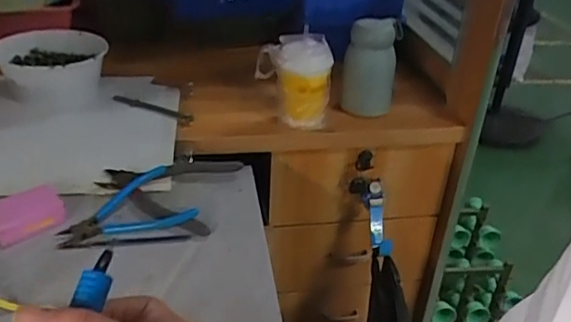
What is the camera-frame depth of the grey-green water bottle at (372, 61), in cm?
85.7
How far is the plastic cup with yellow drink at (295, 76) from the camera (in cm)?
84.2
